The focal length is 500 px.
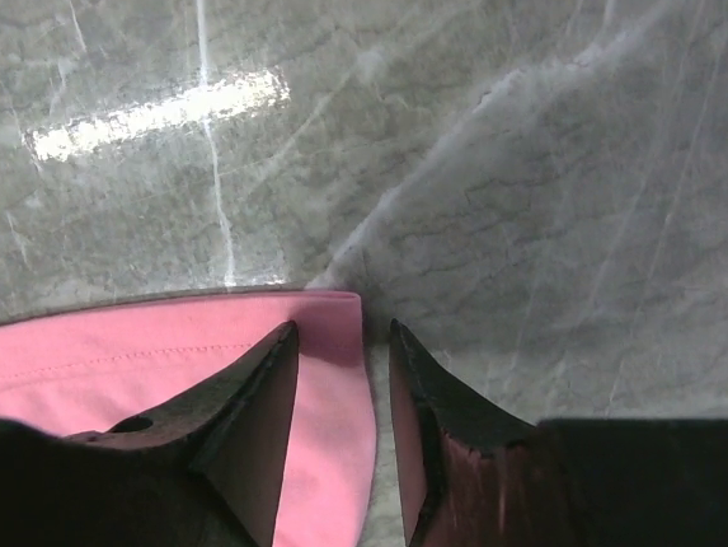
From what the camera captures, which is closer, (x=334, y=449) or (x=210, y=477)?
(x=210, y=477)

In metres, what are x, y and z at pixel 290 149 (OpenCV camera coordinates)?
(-0.019, -0.033, 0.131)

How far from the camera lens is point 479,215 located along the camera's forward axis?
13.5 cm

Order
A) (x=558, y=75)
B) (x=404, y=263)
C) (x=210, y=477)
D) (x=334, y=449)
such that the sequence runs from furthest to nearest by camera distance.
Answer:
(x=334, y=449) → (x=404, y=263) → (x=558, y=75) → (x=210, y=477)

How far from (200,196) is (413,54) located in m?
0.068

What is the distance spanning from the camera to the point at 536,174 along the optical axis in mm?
130

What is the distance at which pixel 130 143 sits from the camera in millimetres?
133

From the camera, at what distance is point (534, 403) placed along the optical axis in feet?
0.516

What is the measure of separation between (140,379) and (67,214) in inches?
2.23

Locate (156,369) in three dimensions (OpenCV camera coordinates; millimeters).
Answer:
(-67, 31, 160)

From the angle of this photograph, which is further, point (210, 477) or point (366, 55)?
point (366, 55)

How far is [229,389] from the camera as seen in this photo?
0.092 metres

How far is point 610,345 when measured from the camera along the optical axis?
0.485 feet

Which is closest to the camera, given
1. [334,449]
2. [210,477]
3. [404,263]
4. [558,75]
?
[210,477]

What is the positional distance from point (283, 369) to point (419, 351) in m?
0.035

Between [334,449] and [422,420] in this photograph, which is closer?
[422,420]

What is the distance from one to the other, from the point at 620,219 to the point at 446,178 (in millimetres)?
48

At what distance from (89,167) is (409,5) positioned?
0.312 ft

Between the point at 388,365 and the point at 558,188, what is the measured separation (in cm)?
7.1

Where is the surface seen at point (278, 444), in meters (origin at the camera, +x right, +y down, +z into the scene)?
(-0.021, 0.042, 0.121)

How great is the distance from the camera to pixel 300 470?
0.561ft

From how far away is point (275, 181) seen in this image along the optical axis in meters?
0.135

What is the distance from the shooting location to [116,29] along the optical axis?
12.2 centimetres
